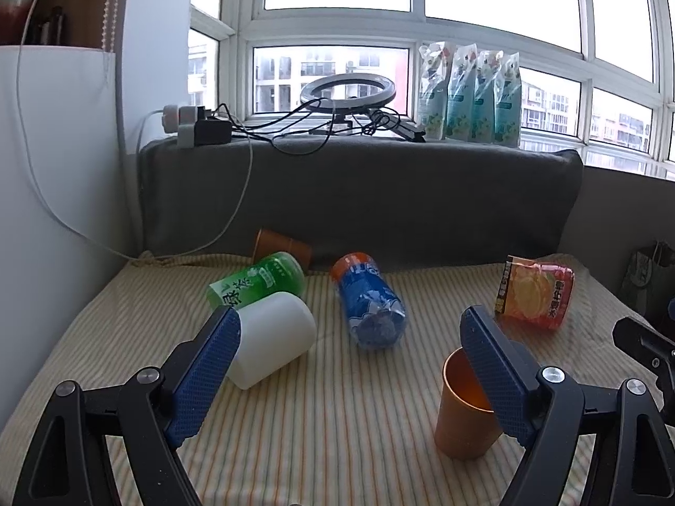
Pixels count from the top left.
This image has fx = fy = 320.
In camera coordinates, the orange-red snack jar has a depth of 33 centimetres.
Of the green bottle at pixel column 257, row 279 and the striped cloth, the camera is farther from the green bottle.
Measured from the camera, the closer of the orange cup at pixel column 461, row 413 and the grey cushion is the orange cup.
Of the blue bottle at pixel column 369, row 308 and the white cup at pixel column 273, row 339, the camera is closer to the white cup.
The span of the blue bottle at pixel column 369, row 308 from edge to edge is 6 centimetres.
